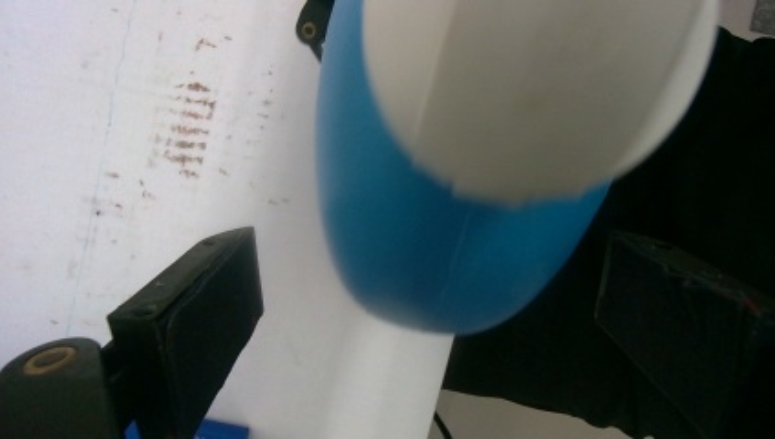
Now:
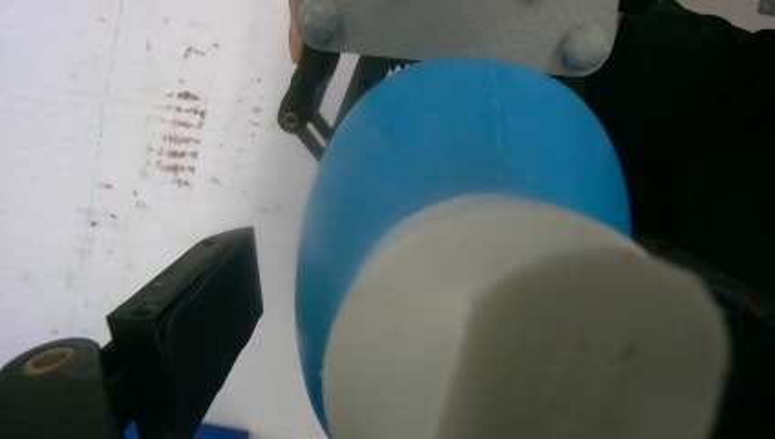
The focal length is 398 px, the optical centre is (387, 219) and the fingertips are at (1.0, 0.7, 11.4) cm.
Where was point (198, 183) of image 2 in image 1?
[205, 174]
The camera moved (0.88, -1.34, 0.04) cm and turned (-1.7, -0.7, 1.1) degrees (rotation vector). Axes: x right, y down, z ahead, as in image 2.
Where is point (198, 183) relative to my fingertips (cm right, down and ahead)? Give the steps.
Same point in image 1: (205, 174)
Lens distortion: small
Without the rotation = (205, 174) rotated by (1.7, 0.7, -1.1) degrees = (209, 166)
Disparity in y = 166 - 183 = -17 px
Pixels from centre = 166 - 219 = -53 px
Depth = (focal length * move down - pixels from centre * move ahead) / disparity = (398 * (-1.34) - (-53) * 0.04) / (-17) = (-533.32 - (-2.12)) / (-17) = -531.2 / (-17) = 31.2 cm
Right of the camera ~ -15.0 cm
Down from the camera ~ -2.8 cm
From the fingertips = (right, down, depth) - fingertips = (-15.0, -2.8, 31.2) - (1.0, 0.7, 11.4) = (-16.0, -3.5, 19.8) cm
Between the fingers? no
